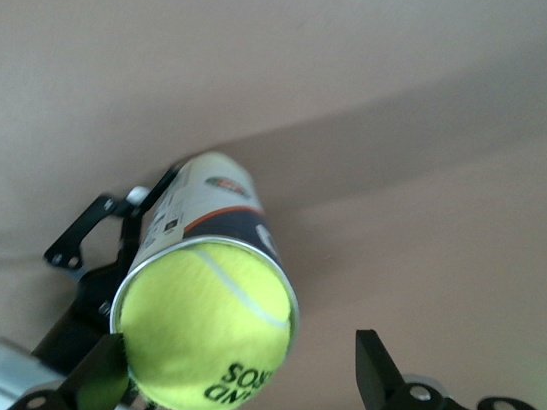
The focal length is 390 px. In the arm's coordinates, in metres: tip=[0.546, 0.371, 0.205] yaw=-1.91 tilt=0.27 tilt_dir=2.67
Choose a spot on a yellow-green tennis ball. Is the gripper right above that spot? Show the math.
Yellow-green tennis ball: pixel (204, 322)
Spot straight below the gripper: (242, 337)
Offset right in the picture ~ -0.012 m
Offset up in the picture ~ 0.021 m
Picture right, in the arm's axes = (cos(yaw), sin(yaw)) = (cos(-1.91), sin(-1.91)) = (-0.333, -0.943)
Picture up, in the arm's axes = (-sin(yaw), cos(yaw)) = (0.943, -0.333)
Move = offset right * picture right + offset up * picture up = -0.012 * (-0.333, -0.943) + 0.021 * (0.943, -0.333) = (0.024, 0.004) m
Goal = tip + move = (0.546, 0.371) + (0.024, 0.004) = (0.570, 0.375) m
Distance to move = sqrt(0.024**2 + 0.004**2) = 0.024 m
Lined up (within 0.02 m)? 0.024 >= 0.02, so no
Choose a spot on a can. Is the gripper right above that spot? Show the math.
Can: pixel (211, 204)
Spot straight below the gripper: (242, 337)
Offset right in the picture ~ -0.018 m
Offset up in the picture ~ 0.040 m
Picture right, in the arm's axes = (cos(yaw), sin(yaw)) = (cos(-1.91), sin(-1.91)) = (-0.333, -0.943)
Picture up, in the arm's axes = (-sin(yaw), cos(yaw)) = (0.943, -0.333)
Move = offset right * picture right + offset up * picture up = -0.018 * (-0.333, -0.943) + 0.040 * (0.943, -0.333) = (0.044, 0.004) m
Goal = tip + move = (0.546, 0.371) + (0.044, 0.004) = (0.590, 0.375) m
Distance to move = sqrt(0.044**2 + 0.004**2) = 0.044 m
Lined up (within 0.02 m)? 0.044 >= 0.02, so no
